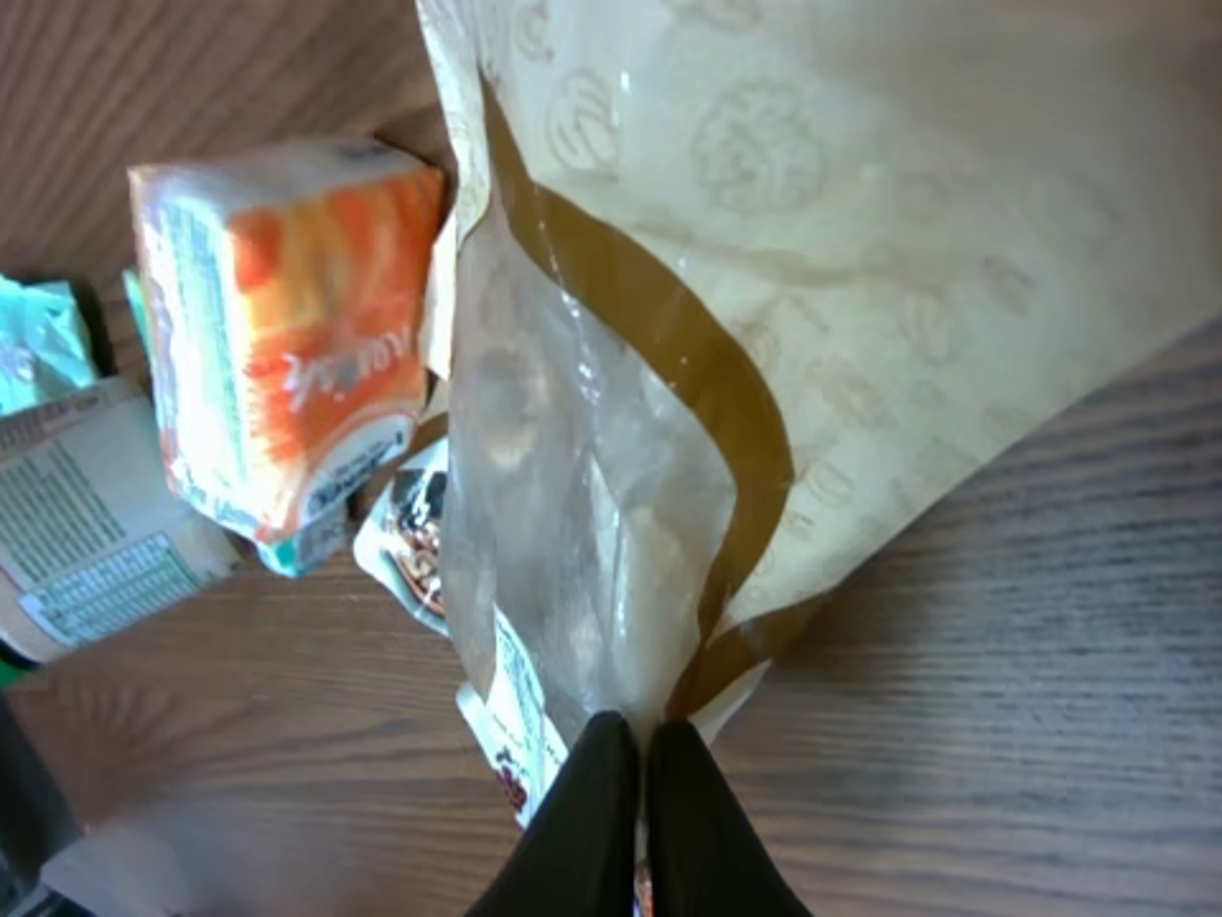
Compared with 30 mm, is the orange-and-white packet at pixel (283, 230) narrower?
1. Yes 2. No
2
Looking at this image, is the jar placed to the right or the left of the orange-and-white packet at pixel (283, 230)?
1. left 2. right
1
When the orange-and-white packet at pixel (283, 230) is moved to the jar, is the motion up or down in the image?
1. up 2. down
2
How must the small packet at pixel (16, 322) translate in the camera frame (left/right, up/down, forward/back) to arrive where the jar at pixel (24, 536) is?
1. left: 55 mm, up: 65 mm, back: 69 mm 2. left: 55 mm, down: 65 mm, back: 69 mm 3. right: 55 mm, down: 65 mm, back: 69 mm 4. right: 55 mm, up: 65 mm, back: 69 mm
3
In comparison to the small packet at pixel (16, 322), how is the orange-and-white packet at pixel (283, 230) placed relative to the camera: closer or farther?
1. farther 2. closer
2
